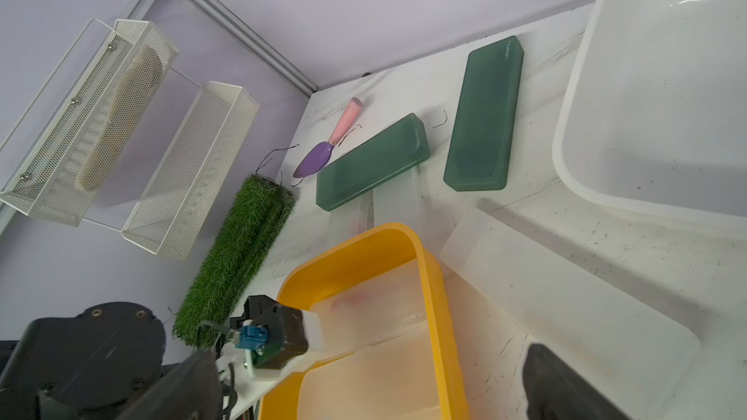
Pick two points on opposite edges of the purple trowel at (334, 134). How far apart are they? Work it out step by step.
Actual size ~ 19.9 cm
Opposite edges: (301, 177), (361, 102)
Size in the image = sqrt((361 - 301)**2 + (177 - 102)**2) = 96 px
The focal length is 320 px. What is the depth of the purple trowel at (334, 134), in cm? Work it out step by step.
Depth = focal length * actual size / size in the image = 320 * 19.9 / 96 = 66.3 cm
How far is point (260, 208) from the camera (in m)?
0.66
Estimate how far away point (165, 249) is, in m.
0.55
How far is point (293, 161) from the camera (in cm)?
76.6
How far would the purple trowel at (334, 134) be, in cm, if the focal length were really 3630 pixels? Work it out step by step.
Depth = focal length * actual size / size in the image = 3630 * 19.9 / 96 = 752.5 cm
